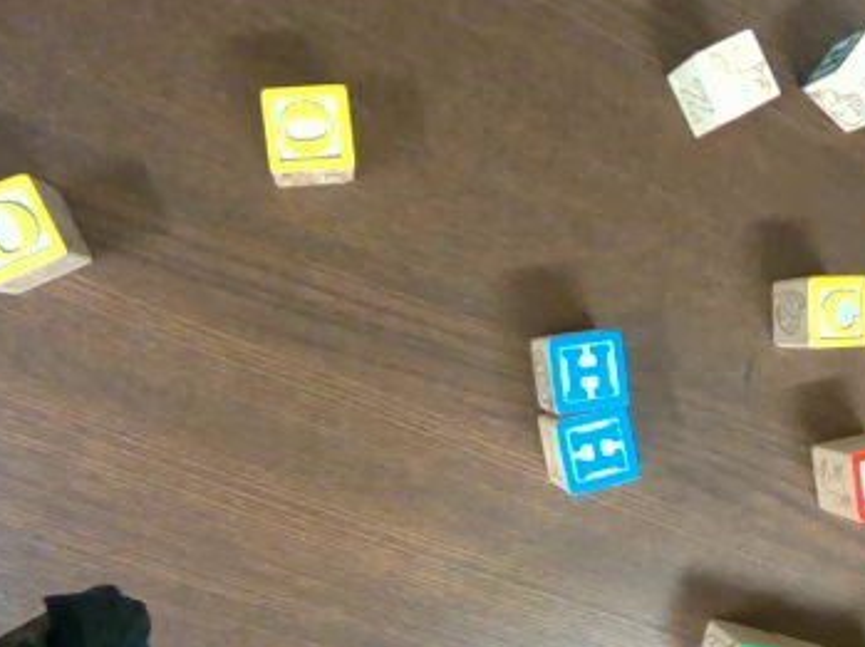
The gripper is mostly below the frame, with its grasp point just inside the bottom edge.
> Is the wooden block at pixel (308, 132) positioned less than 100 mm from the arm's fingertips?
No.
